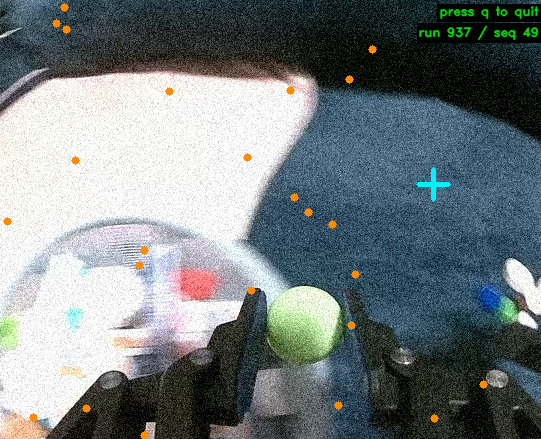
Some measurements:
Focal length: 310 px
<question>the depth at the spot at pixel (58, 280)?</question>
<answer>19.5 cm</answer>
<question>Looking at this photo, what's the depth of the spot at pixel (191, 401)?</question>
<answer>6.3 cm</answer>
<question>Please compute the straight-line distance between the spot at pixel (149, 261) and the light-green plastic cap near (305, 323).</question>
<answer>15.6 cm</answer>
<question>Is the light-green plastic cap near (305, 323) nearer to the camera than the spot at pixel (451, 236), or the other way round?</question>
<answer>the light-green plastic cap near (305, 323)</answer>
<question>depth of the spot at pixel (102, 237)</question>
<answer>21.5 cm</answer>
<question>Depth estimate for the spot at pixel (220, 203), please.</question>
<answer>31.6 cm</answer>
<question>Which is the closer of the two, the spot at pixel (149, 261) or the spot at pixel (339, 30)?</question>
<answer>the spot at pixel (149, 261)</answer>
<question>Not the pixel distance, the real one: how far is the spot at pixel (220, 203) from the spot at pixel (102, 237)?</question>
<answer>13.1 cm</answer>
